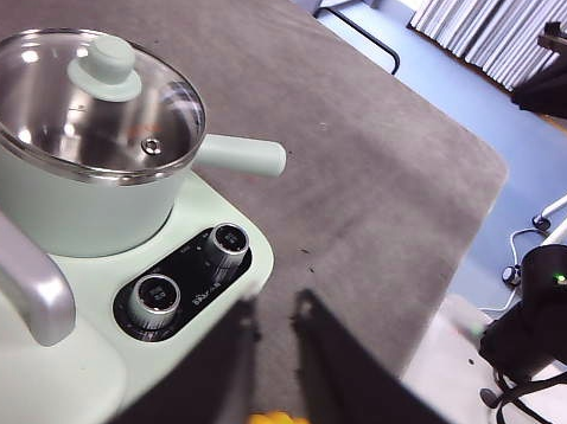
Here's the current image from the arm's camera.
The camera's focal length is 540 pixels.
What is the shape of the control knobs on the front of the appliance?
The control knobs are cylindrical with round, flat tops.
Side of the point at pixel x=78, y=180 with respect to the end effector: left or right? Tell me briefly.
It's left for the point at pixel x=78, y=180.
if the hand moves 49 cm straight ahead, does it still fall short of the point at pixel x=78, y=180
nope
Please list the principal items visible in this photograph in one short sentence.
The photograph shows a pale green appliance with a lidded pot and control knobs, a brownish-grey tabletop, and some black equipment with cables.
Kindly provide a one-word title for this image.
Cookware
